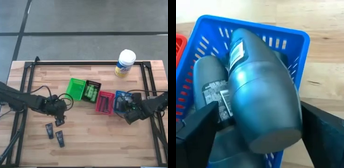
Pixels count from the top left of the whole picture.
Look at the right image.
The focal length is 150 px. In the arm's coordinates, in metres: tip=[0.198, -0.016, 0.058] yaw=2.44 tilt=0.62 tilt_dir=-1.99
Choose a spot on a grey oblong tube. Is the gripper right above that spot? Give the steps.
Grey oblong tube: at (259, 103)
Going straight down, the gripper lands at: (260, 109)
Offset right in the image ≈ 0.004 m
Offset up in the image ≈ 0.002 m
Image right, in the arm's axes = (cos(yaw), sin(yaw)) = (cos(2.44), sin(2.44)) = (-0.764, 0.645)
Image up, in the arm's axes = (-sin(yaw), cos(yaw)) = (-0.645, -0.764)
Move = offset right · image right + offset up · image up = 0.004 · (-0.764, 0.645) + 0.002 · (-0.645, -0.764) = (-0.004, 0.001) m
Target = tip + move = (0.198, -0.016) + (-0.004, 0.001) = (0.194, -0.015) m
Length of the move = √((-0.004)² + 0.001²) = 0.004 m
Lined up (within 0.02 m)? 0.004 < 0.02, so yes
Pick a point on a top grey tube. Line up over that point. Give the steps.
Top grey tube: at (284, 116)
Going straight down, the gripper lands at: (260, 109)
Offset right in the image ≈ 0.015 m
Offset up in the image ≈ -0.006 m
Image right, in the arm's axes = (cos(yaw), sin(yaw)) = (cos(2.44), sin(2.44)) = (-0.764, 0.645)
Image up, in the arm's axes = (-sin(yaw), cos(yaw)) = (-0.645, -0.764)
Move = offset right · image right + offset up · image up = 0.015 · (-0.764, 0.645) + (-0.006) · (-0.645, -0.764) = (-0.008, 0.014) m
Target = tip + move = (0.198, -0.016) + (-0.008, 0.014) = (0.190, -0.002) m
Length of the move = √((-0.008)² + 0.014²) = 0.016 m
Already lined up (within 0.02 m)? 0.016 < 0.02, so yes
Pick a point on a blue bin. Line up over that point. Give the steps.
Blue bin: at (204, 32)
Going straight down, the gripper lands at: (260, 109)
Offset right in the image ≈ -0.060 m
Offset up in the image ≈ 0.084 m
Image right, in the arm's axes = (cos(yaw), sin(yaw)) = (cos(2.44), sin(2.44)) = (-0.764, 0.645)
Image up, in the arm's axes = (-sin(yaw), cos(yaw)) = (-0.645, -0.764)
Move = offset right · image right + offset up · image up = -0.060 · (-0.764, 0.645) + 0.084 · (-0.645, -0.764) = (-0.008, -0.103) m
Target = tip + move = (0.198, -0.016) + (-0.008, -0.103) = (0.190, -0.119) m
Length of the move = √((-0.008)² + (-0.103)²) = 0.103 m
Already lined up (within 0.02 m)? 0.103 ≥ 0.02, so no
